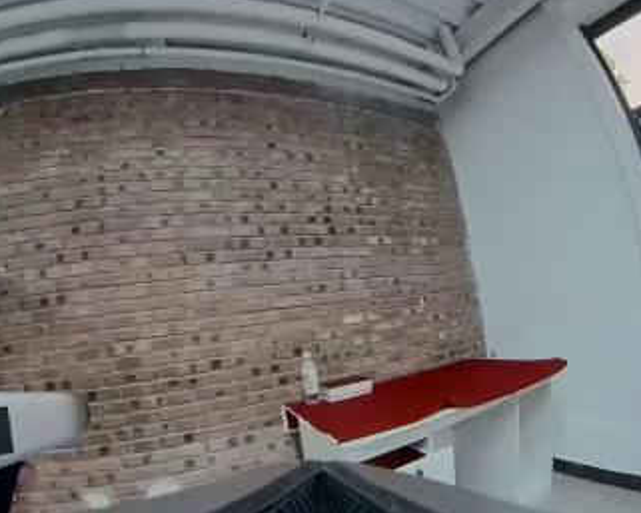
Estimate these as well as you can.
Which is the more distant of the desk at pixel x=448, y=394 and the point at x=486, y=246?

the point at x=486, y=246

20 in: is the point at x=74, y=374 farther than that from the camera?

yes

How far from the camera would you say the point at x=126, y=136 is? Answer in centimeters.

approximately 131 cm

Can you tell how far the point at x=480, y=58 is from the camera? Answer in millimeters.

approximately 1837 mm

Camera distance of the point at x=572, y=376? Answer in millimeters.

approximately 1255 mm

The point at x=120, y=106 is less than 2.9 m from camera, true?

yes

